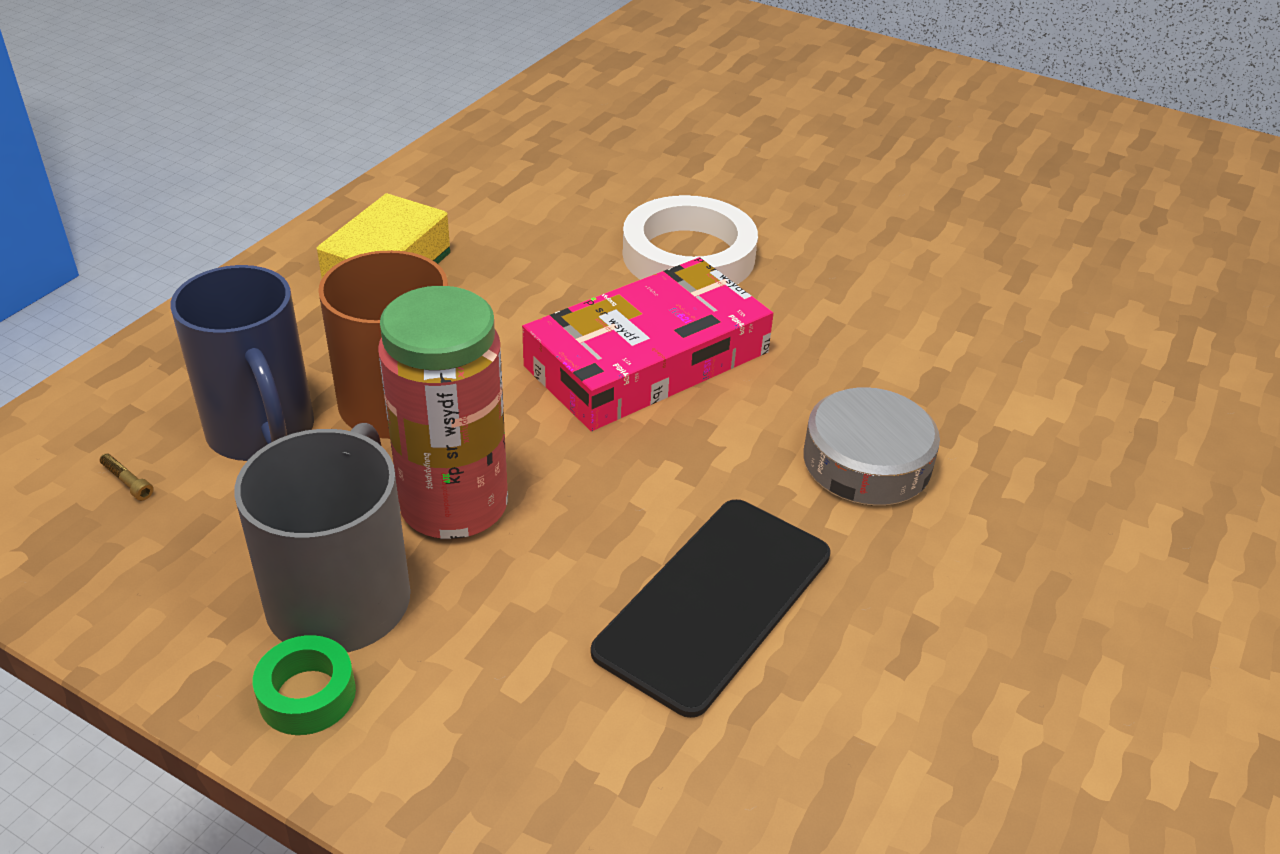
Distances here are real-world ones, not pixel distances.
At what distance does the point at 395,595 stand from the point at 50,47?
9.005 feet

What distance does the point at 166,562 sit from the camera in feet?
2.386

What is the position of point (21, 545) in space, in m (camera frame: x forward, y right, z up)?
(0.733, -0.371, -0.071)

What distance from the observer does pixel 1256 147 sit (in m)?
1.172

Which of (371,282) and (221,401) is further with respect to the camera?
(371,282)

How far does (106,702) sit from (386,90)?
2.358 m

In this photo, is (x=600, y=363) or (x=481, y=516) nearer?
(x=481, y=516)

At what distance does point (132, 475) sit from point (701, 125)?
0.634 meters

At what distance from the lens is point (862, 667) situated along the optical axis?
687 millimetres

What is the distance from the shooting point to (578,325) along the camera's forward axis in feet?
2.808

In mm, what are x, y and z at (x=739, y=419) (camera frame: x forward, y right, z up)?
(844, 69, 5)

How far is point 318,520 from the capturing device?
0.720 metres

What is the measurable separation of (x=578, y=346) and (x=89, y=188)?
196.3cm

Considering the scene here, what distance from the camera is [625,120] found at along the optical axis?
3.828ft

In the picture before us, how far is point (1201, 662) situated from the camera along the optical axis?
2.293 feet

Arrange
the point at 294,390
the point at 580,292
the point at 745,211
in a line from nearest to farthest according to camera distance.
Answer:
the point at 294,390 → the point at 580,292 → the point at 745,211

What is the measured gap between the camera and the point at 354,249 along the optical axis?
91.5 centimetres

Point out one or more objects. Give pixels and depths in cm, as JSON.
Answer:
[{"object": "can", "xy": [871, 446], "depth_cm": 77.5}]
